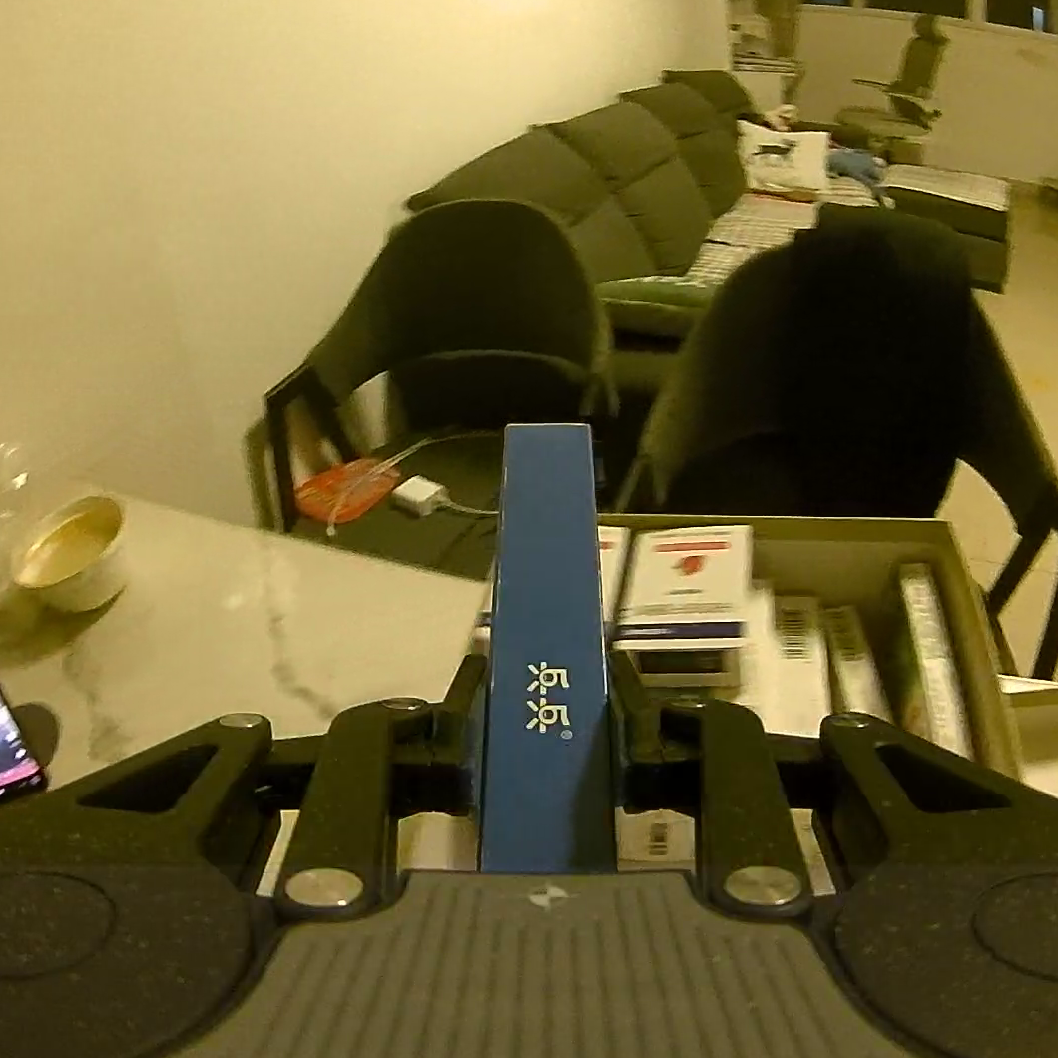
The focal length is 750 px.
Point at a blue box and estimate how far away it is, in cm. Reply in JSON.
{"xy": [547, 796], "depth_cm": 9.9}
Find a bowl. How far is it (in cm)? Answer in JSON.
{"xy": [81, 585], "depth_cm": 51.3}
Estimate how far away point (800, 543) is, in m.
0.382
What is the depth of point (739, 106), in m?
2.698
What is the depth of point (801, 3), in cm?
348.6
